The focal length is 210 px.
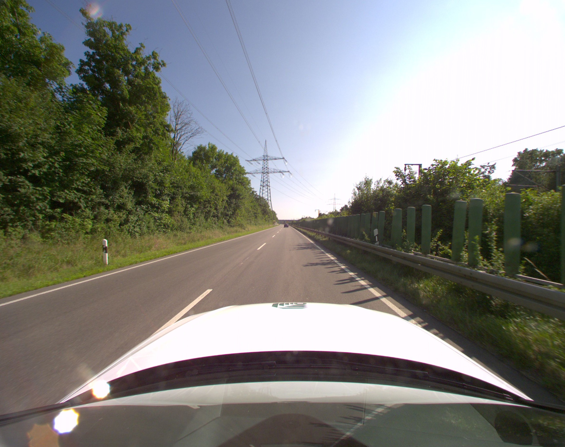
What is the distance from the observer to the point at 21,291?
489 centimetres

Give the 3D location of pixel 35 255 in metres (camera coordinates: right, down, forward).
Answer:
(-8.63, 1.12, 7.28)

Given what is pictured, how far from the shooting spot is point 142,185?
15.1 meters

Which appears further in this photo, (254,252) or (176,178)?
(176,178)

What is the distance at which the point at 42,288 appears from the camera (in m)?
5.22

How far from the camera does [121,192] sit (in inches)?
500

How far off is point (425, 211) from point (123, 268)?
32.1 feet

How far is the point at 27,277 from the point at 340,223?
13.8 m

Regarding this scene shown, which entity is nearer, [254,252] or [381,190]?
[254,252]

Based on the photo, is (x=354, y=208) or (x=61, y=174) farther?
(x=354, y=208)

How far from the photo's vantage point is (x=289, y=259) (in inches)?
356

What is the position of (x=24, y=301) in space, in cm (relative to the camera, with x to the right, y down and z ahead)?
(-534, 160, 431)

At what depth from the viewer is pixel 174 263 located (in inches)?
327

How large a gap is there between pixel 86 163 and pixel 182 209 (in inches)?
409

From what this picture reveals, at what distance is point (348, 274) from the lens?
6.49 metres

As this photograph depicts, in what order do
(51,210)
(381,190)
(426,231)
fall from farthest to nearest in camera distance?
(381,190) > (51,210) > (426,231)

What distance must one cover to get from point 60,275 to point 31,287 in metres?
1.34

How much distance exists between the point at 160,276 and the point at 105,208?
889cm

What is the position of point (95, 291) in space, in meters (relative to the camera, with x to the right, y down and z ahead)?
(-4.41, 1.59, 4.89)

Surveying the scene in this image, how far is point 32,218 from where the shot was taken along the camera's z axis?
28.4 ft

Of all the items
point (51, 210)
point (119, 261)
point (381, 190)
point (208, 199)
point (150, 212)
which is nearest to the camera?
point (119, 261)

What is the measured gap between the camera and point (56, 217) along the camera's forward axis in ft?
33.3

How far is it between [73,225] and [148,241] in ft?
13.3
